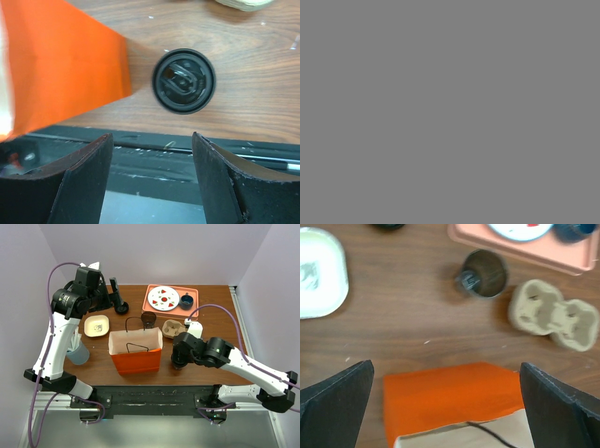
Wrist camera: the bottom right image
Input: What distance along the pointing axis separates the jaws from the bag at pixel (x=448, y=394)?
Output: about 0.075 m
